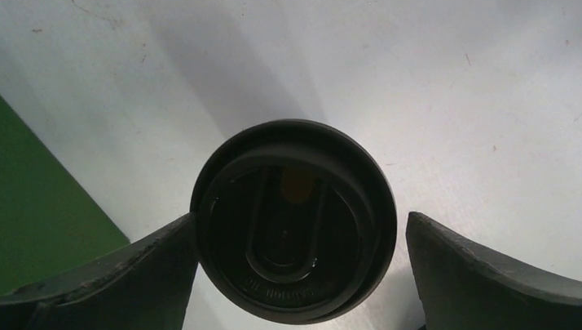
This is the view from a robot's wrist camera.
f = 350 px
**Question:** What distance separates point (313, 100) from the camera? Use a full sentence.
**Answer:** Point (313, 100) is at a depth of 25.3cm.

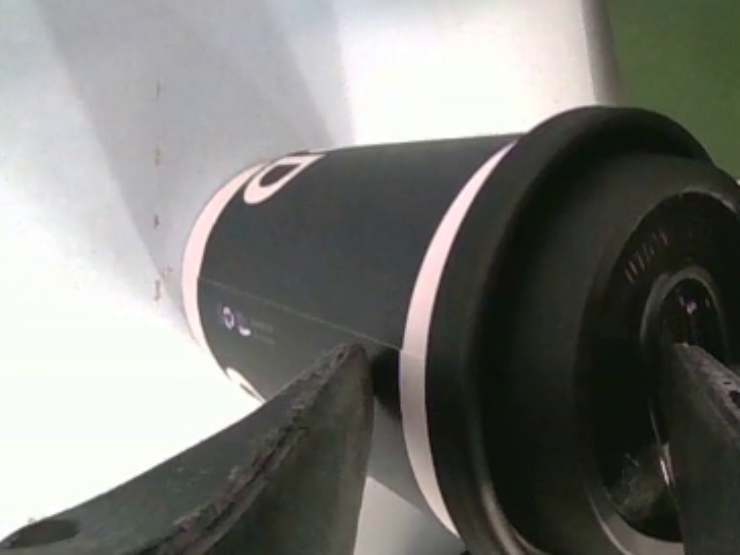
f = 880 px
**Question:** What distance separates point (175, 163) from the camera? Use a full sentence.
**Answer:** Point (175, 163) is at a depth of 21.7cm.

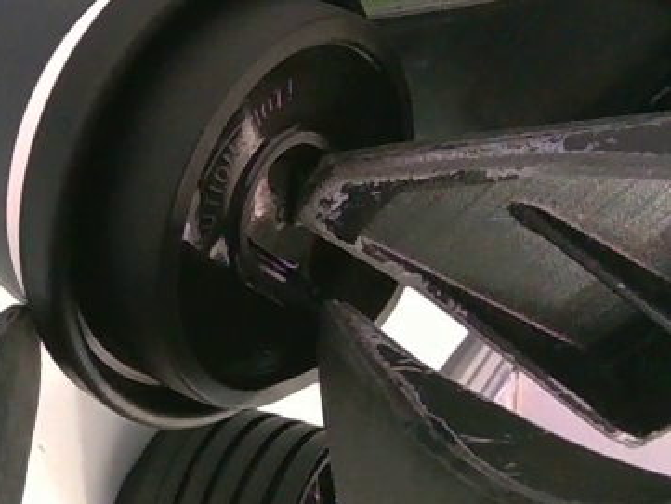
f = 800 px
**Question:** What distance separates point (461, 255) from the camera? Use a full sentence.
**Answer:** Point (461, 255) is at a depth of 14.8cm.

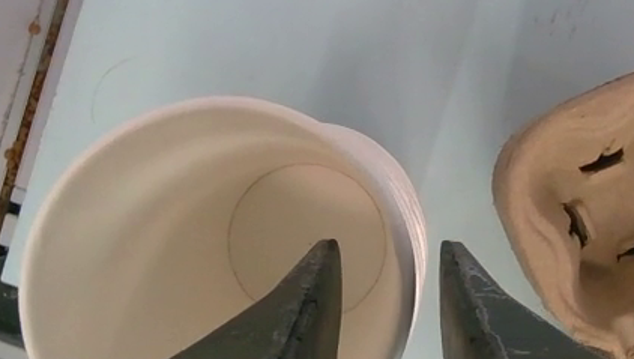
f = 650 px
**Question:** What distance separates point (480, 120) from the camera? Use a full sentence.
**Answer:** Point (480, 120) is at a depth of 37.7cm.

